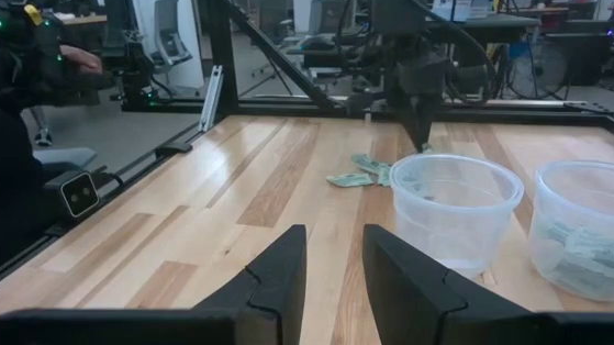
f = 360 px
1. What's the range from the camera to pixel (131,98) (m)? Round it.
approximately 0.84 m
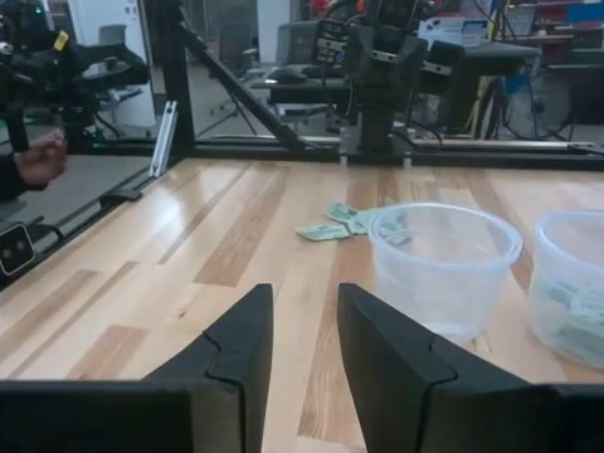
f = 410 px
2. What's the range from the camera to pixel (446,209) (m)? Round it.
approximately 0.35 m
